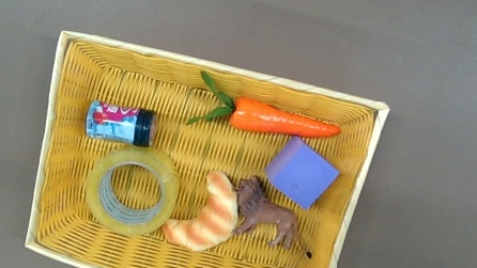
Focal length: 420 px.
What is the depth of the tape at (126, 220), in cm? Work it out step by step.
True size ≈ 11.2 cm
Edges: (86, 191), (178, 191)
Size in pixels = 178 - 86 = 92 px
Distance = focal length × true size / size in pixels = 420 × 11.2 / 92 = 51.1 cm
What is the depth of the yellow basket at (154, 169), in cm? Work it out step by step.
True size ≈ 37.9 cm
Edges: (43, 143), (351, 215)
Size in pixels = √((351 - 43)² + (215 - 143)²) = 316 px
Distance = focal length × true size / size in pixels = 420 × 37.9 / 316 = 50.4 cm
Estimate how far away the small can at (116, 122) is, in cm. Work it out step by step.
True size ≈ 8.2 cm
Edges: (87, 117), (154, 130)
Size in pixels = √((154 - 87)² + (130 - 117)²) = 68 px
Distance = focal length × true size / size in pixels = 420 × 8.2 / 68 = 50.6 cm
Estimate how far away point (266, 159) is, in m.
0.555
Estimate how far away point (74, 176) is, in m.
0.556
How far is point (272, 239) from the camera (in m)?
0.569
